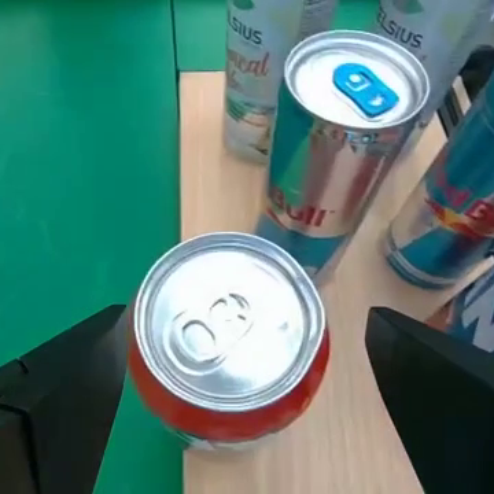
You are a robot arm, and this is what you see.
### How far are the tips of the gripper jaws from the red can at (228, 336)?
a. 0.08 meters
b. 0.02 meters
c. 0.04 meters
b

